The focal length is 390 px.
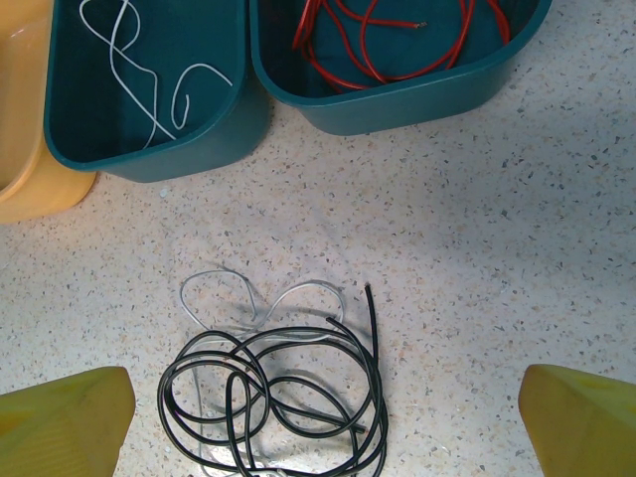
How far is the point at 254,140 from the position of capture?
28.2cm

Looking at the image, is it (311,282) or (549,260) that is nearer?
(549,260)

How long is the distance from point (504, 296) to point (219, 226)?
200 millimetres

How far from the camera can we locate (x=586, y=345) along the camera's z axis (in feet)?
0.680

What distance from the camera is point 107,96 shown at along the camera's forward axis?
330 mm

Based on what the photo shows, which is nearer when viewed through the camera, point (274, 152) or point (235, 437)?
point (235, 437)

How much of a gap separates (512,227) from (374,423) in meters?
0.140

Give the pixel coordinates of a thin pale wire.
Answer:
(253,299)

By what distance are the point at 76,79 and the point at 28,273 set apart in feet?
0.576

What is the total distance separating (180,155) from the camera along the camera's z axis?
0.253 meters

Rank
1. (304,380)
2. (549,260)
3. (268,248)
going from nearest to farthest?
(549,260)
(304,380)
(268,248)

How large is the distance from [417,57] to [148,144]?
224 mm

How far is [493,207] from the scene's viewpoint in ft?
0.775

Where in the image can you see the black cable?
[279,398]

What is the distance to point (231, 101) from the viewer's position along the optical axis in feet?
0.754

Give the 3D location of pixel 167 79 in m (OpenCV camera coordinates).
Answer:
(-0.131, -0.141, 0.334)

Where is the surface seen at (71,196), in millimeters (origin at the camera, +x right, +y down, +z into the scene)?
(-208, -39, 322)

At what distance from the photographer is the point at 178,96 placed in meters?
0.327

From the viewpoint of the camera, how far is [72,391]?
0.254 ft
